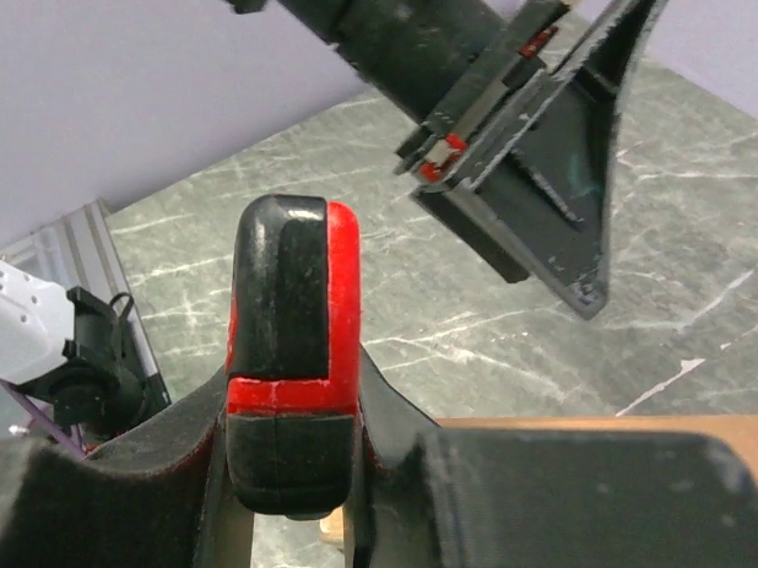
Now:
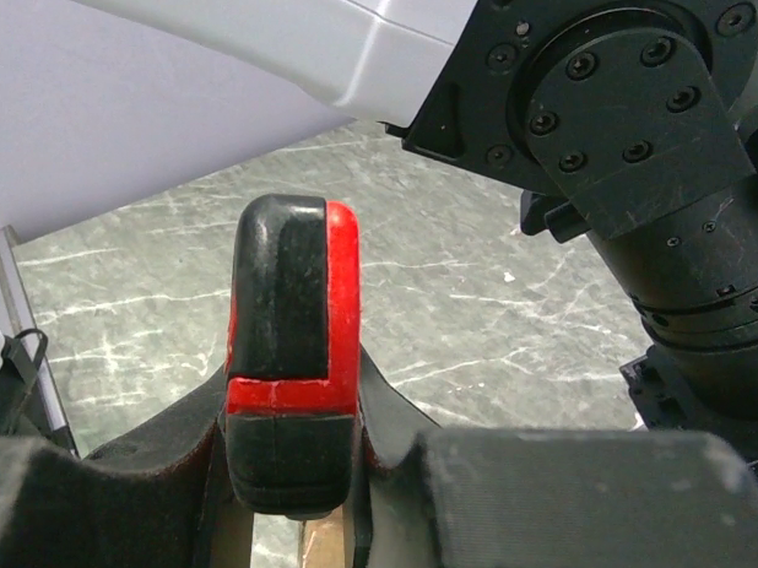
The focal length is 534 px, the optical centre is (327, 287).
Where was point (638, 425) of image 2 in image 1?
[683, 372]
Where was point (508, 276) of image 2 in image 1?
hidden
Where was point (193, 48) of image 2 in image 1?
[245, 18]
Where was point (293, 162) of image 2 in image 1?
[350, 118]
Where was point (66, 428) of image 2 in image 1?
[158, 375]
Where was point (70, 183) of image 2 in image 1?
[148, 156]
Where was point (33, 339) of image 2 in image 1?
[127, 300]
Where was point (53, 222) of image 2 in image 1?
[137, 192]
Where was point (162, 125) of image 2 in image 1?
[223, 95]
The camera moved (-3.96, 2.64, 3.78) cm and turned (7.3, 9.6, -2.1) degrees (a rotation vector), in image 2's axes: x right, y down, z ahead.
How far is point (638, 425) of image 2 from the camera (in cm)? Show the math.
Same point in image 1: (683, 372)
Lens distortion: small
Without the rotation = (683, 372) rotated by (-7.3, -9.6, 2.1) degrees = (569, 443)
Disparity in x = 569 − 638 = -69 px
Pixels from centre = 569 − 327 = 242 px
Depth = (focal length × move right − pixels from centre × move ahead) / disparity = (534 × (-3.96) − 242 × 3.78) / (-69) = (-2114.64 − 914.76) / (-69) = -3029.4 / (-69) = 43.9 cm
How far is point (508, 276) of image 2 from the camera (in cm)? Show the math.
Same point in image 1: hidden, so can't triangulate
Depth ≈ 55.3 cm
